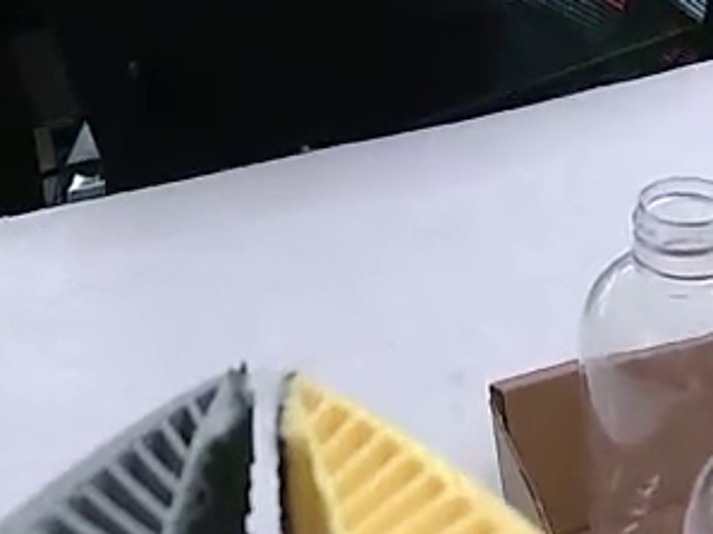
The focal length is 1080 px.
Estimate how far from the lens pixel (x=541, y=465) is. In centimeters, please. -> 27.4 cm.
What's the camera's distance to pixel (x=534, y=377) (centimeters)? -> Its depth is about 26.8 cm.
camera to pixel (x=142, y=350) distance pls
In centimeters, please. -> It's roughly 39.0 cm from the lens.
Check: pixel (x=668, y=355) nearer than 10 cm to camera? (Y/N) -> N.
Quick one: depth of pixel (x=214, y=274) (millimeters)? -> Close to 420 mm.
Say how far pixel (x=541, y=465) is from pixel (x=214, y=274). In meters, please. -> Approximately 0.183 m.
